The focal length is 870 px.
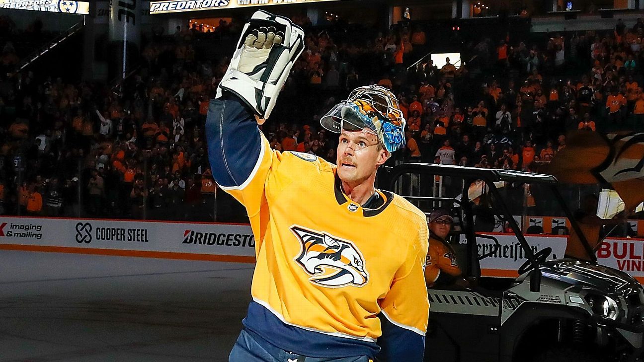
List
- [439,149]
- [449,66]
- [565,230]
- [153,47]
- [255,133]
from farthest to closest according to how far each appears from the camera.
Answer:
[153,47]
[449,66]
[439,149]
[565,230]
[255,133]

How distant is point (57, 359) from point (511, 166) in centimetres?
1046

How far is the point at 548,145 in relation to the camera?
1591 cm

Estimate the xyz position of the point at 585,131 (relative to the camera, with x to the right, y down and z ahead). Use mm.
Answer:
(2517, -474, 8312)

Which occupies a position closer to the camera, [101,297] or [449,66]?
[101,297]

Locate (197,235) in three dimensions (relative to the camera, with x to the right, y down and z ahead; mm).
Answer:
(-2328, 1018, 16219)

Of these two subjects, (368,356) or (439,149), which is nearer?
(368,356)

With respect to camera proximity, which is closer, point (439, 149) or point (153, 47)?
point (439, 149)

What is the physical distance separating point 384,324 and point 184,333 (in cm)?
590

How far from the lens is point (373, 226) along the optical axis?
8.11 ft

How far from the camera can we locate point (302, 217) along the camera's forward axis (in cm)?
246

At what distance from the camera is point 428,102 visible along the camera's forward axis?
18391 millimetres

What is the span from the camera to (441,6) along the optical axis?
3108 cm

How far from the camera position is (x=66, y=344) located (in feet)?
24.7

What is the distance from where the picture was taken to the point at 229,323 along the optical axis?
8883 mm

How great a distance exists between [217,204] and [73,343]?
27.7 ft

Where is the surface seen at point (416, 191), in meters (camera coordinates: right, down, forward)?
(0.85, 0.09, 7.81)

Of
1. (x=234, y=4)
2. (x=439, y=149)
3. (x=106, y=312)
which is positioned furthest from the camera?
(x=234, y=4)

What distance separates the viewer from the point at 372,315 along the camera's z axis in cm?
249

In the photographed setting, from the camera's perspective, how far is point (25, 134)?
21625 mm

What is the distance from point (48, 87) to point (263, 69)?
23.0m

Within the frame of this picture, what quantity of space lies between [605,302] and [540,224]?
7.61 meters

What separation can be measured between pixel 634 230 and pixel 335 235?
11296 mm
